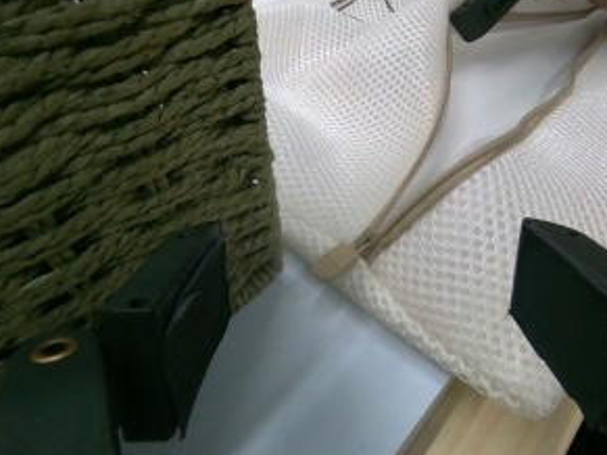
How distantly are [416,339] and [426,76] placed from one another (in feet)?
0.521

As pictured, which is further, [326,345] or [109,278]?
[326,345]

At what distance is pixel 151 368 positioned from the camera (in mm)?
67

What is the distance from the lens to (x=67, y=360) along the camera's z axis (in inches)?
2.50

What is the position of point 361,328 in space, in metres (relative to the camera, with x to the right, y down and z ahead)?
(0.021, 0.035, 0.159)

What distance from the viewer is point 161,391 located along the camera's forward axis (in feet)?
0.225

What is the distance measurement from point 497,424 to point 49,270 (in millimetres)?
143

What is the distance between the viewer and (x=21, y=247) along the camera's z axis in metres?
0.090

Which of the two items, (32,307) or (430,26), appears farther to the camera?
(430,26)

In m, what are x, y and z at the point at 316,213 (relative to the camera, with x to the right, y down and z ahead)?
(0.006, -0.006, 0.194)

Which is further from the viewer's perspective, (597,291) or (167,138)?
(167,138)

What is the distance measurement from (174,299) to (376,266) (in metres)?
0.114

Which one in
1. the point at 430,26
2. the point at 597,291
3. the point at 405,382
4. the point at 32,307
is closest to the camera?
the point at 597,291

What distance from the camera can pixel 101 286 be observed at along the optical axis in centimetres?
11.0

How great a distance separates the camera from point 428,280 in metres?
0.168

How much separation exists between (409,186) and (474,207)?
1.16 inches

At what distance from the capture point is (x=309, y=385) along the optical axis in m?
0.146

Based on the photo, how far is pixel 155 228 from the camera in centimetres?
11.5

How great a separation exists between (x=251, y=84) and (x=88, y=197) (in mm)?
45

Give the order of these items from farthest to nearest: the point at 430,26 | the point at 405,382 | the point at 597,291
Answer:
the point at 430,26 → the point at 405,382 → the point at 597,291

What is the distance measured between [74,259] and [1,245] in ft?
0.052

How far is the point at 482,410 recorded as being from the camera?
0.154m

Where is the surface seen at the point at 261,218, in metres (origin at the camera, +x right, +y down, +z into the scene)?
(-0.013, -0.003, 0.144)
